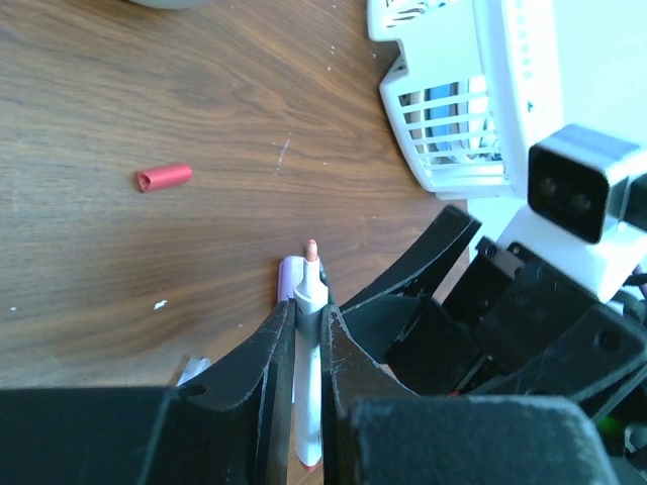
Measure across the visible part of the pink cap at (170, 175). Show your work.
True size ≈ 3.2 cm
Edges: (139, 182), (191, 171)
Size in the image = √((191 − 139)² + (182 − 171)²) = 53 px
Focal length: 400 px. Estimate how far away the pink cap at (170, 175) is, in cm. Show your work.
Distance from the camera = focal length × true size / size in the image = 400 × 3.2 / 53 = 24.2 cm
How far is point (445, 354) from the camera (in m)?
0.20
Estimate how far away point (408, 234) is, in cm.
53.5
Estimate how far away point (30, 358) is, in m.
0.18
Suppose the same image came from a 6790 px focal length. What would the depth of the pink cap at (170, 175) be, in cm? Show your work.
Distance from the camera = focal length × true size / size in the image = 6790 × 3.2 / 53 = 410.0 cm
